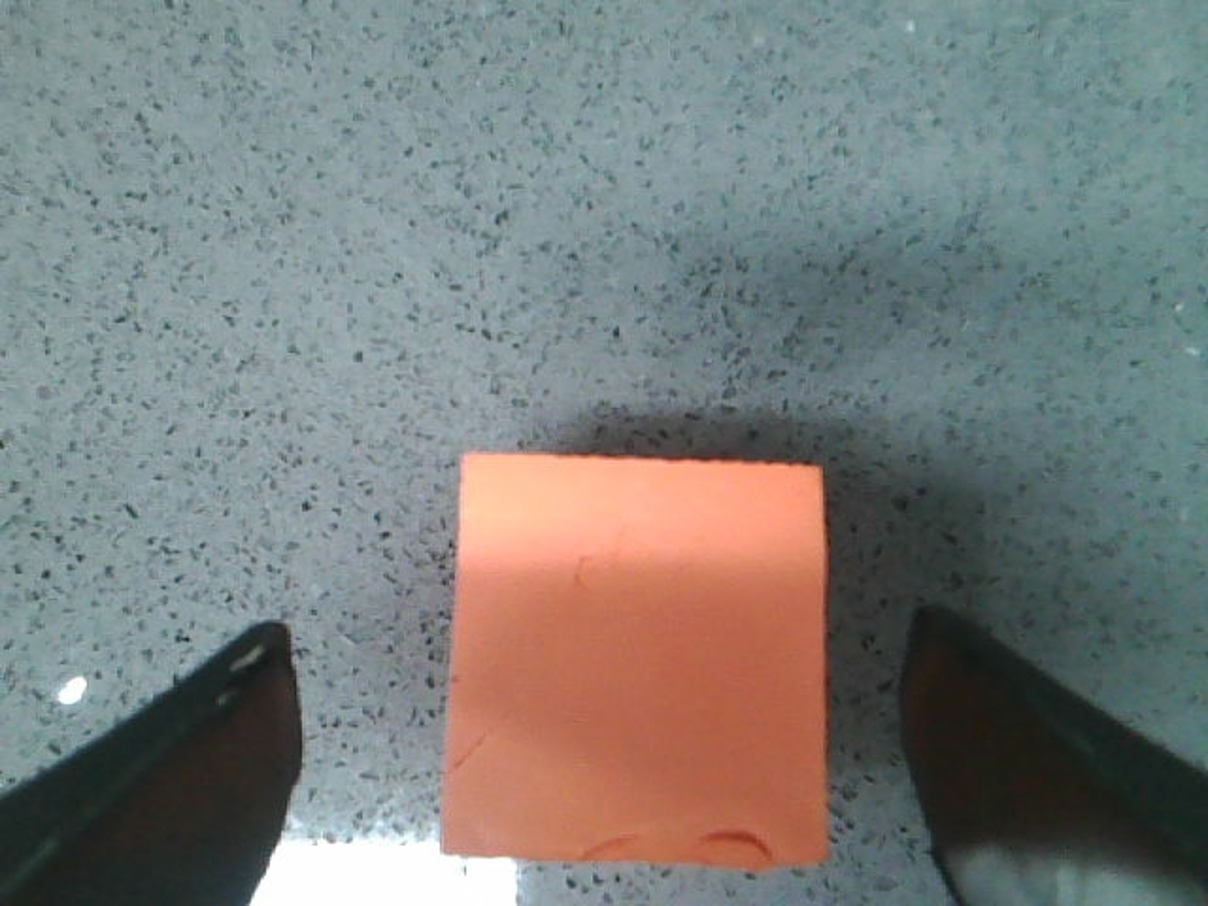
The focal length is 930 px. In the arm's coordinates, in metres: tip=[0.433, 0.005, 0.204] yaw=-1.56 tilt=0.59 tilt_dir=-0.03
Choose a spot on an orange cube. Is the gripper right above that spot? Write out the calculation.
Orange cube: at (638, 678)
Where the gripper would land: (616, 679)
Gap right in the picture ≈ 0.004 m
Gap up in the picture ≈ 0.000 m
Picture right, in the arm's axes = (cos(yaw), sin(yaw)) = (cos(-1.56), sin(-1.56)) = (0.011, -1.000)
Picture up, in the arm's axes = (-sin(yaw), cos(yaw)) = (1.000, 0.011)
Move = gap right · picture right + gap up · picture up = 0.004 · (0.011, -1.000) + 0.000 · (1.000, 0.011) = (0.000, -0.004) m
Goal = tip + move = (0.433, 0.005) + (0.000, -0.004) = (0.433, 0.001) m
Distance to move = √(0.000² + (-0.004)²) = 0.004 m
Lined up (within 0.02 m)? 0.004 < 0.02, so yes
